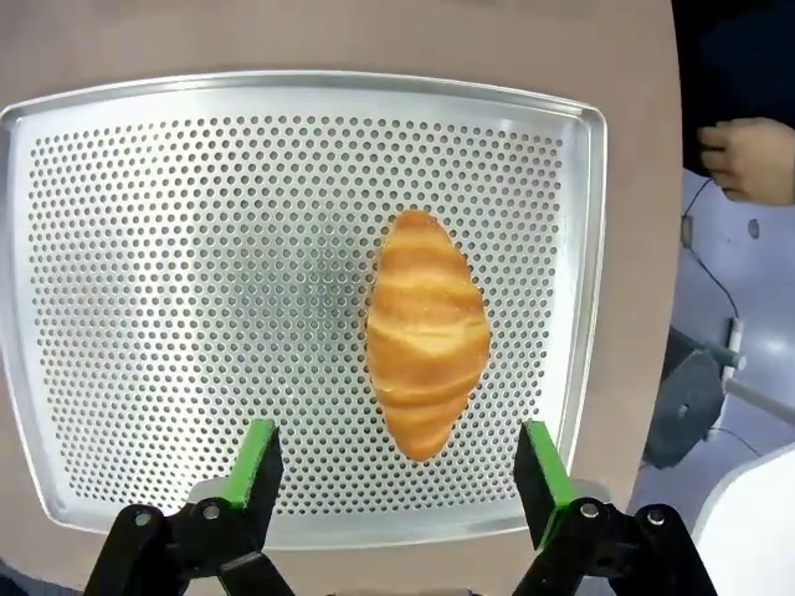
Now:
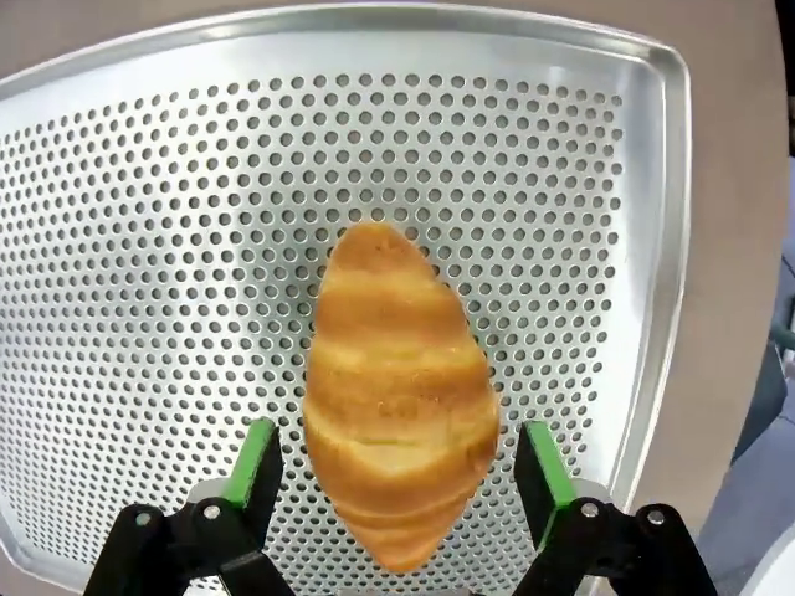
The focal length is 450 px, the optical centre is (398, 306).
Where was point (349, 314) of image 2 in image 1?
[407, 258]
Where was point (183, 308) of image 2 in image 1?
[275, 264]
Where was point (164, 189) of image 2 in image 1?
[270, 181]
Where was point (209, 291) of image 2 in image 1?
[296, 252]
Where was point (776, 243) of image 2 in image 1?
[673, 236]
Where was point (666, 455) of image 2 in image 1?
[602, 386]
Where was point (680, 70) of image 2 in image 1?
[601, 122]
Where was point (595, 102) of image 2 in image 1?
[540, 143]
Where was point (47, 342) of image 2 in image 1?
[147, 290]
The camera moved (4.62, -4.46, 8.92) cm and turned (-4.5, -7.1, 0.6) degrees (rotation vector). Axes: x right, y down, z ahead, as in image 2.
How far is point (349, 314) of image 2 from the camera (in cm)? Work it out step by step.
Same point in image 1: (407, 258)
Lens distortion: small
Corrected for the turn = (407, 258) rotated by (4.5, 7.1, -0.6) degrees = (463, 221)
Disparity in x = 463 - 349 = 114 px
Pixels from centre = 463 - 398 = 65 px
Depth = (focal length × move right - pixels from centre × move ahead) / disparity = (450 × 4.62 - 65 × 8.92) / 114 = (2079 - 579.8) / 114 = 1499.2 / 114 = 13.2 cm
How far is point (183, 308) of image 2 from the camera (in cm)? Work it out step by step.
Same point in image 1: (275, 264)
Lens distortion: too large to triangulate
Depth by eye ≈ 16.6 cm
